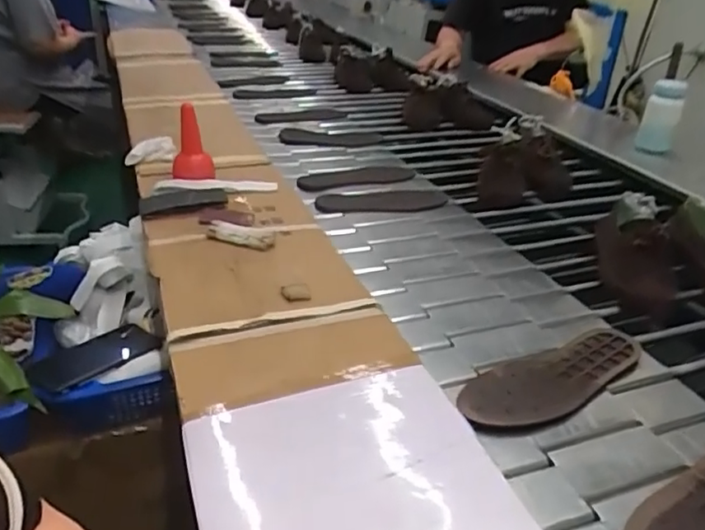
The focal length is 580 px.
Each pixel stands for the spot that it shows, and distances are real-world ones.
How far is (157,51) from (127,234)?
42.67 inches

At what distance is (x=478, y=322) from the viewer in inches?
30.11

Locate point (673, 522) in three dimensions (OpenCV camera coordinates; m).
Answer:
(0.276, 0.221, 0.506)

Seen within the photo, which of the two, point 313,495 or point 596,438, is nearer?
point 313,495

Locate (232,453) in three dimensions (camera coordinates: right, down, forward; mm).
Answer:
(-102, 160, 496)

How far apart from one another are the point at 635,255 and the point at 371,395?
19.23 inches

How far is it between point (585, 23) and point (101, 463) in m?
1.820

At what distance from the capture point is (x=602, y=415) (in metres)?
0.627

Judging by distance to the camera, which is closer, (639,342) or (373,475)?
(373,475)

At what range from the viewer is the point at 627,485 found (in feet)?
1.785

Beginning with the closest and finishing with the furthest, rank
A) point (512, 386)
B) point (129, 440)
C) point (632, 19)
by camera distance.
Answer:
point (512, 386), point (129, 440), point (632, 19)

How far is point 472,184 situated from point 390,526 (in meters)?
0.825

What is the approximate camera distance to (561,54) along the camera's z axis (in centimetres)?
196.0

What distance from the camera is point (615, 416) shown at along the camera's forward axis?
62.7cm

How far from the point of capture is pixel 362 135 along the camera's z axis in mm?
1413

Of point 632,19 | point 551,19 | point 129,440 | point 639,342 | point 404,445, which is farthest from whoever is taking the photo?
point 551,19

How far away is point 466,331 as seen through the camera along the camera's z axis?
0.748 m

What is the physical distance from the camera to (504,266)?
892 mm

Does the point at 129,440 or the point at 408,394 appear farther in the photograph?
the point at 129,440

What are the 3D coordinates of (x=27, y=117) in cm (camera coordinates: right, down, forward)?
(-106.5, -48.3, 190.4)

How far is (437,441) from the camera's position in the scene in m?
0.517

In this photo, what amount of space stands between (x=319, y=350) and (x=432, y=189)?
603mm

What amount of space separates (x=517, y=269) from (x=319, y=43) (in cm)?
185.4
